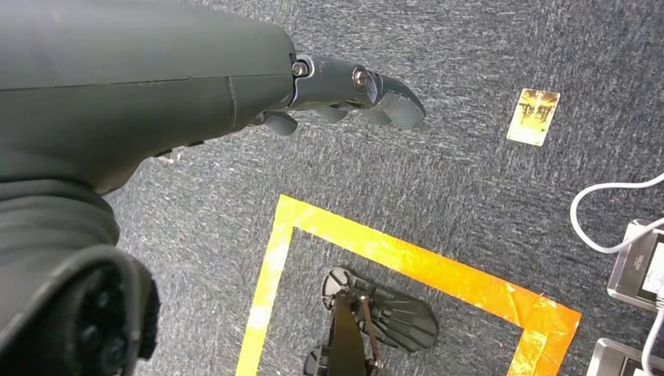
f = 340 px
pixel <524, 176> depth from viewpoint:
512 millimetres
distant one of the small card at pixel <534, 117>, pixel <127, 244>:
pixel <127, 244>
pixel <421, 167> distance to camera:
580 millimetres
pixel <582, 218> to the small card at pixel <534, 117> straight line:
162 millimetres
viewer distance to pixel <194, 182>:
818 millimetres
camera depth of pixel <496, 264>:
525 millimetres
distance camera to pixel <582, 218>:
479 millimetres
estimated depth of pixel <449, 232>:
558 millimetres
